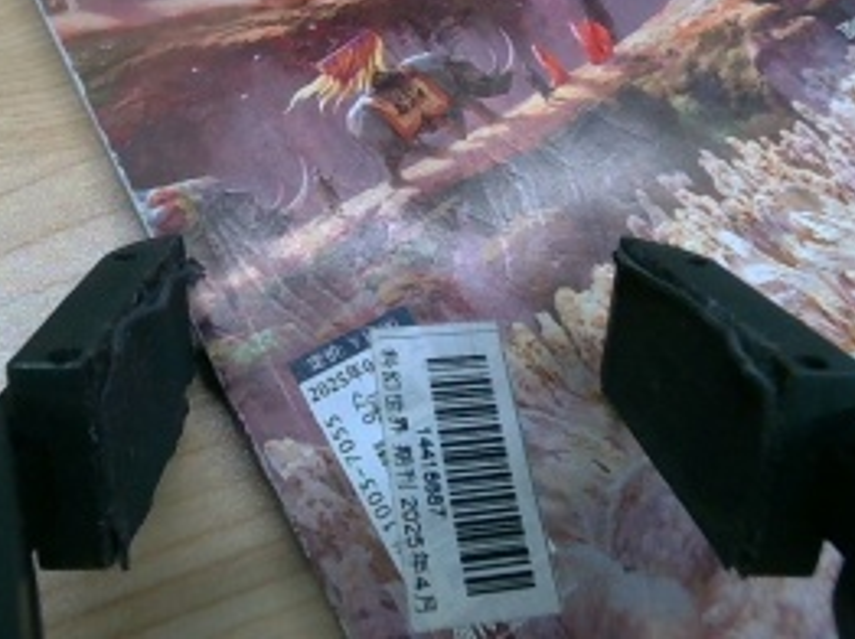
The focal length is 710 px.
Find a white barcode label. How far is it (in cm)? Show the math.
Position in the image: (455, 471)
Edge pixels: (393, 486), (524, 460)
Apparent span = sqrt((524 - 393)^2 + (486 - 460)^2) = 134 px
Real span: about 1.9 cm
Distance = focal length * real span / apparent span = 710 * 1.9 / 134 = 10.1 cm
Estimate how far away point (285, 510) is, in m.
0.095
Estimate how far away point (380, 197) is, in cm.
11.9
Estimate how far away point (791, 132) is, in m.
0.137
